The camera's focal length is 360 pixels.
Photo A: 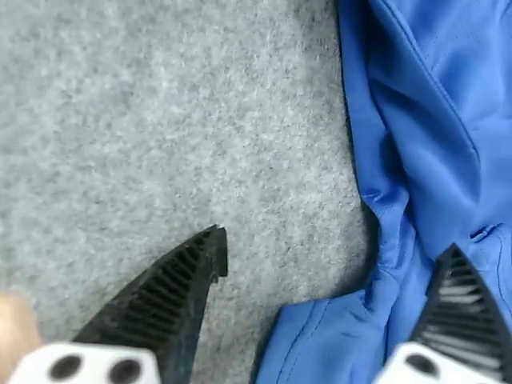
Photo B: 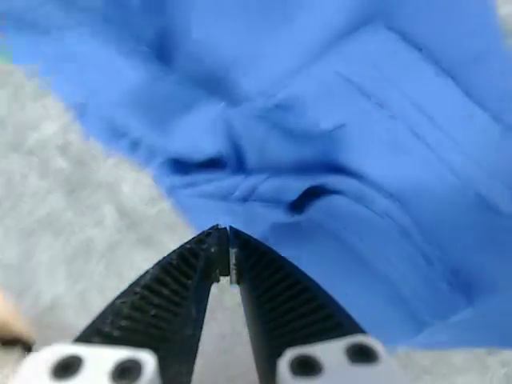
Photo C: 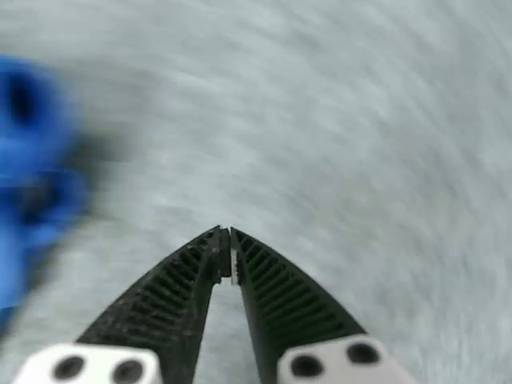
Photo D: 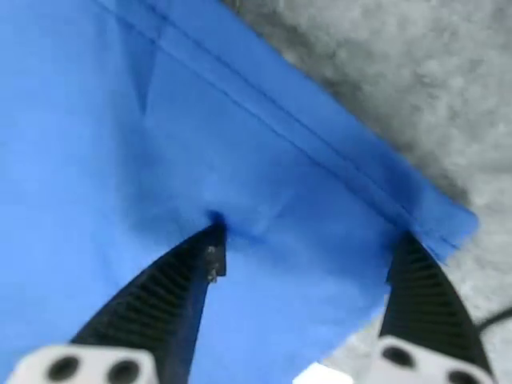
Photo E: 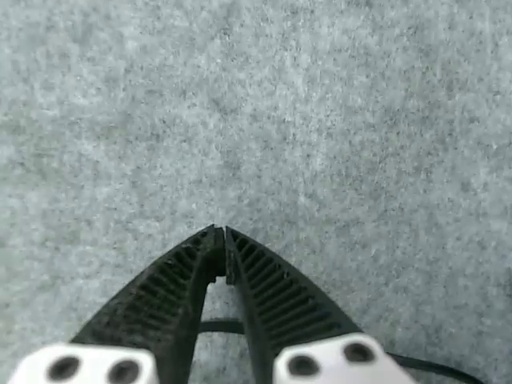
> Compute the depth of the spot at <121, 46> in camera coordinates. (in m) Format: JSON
{"answer_m": 0.136}
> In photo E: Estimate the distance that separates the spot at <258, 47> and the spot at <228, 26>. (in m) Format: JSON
{"answer_m": 0.014}
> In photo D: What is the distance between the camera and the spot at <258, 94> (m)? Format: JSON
{"answer_m": 0.109}
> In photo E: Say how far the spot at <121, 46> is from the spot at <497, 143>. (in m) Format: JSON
{"answer_m": 0.147}
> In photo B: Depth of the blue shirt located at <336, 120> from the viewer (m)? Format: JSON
{"answer_m": 0.135}
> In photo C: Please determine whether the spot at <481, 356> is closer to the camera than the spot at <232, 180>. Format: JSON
{"answer": false}
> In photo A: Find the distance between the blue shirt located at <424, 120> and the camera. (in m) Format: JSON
{"answer_m": 0.138}
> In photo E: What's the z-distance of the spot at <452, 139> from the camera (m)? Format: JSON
{"answer_m": 0.139}
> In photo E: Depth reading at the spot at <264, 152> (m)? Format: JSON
{"answer_m": 0.136}
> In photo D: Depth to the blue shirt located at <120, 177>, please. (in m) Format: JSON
{"answer_m": 0.130}
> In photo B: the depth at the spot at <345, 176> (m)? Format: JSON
{"answer_m": 0.140}
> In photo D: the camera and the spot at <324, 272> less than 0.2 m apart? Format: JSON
{"answer": true}
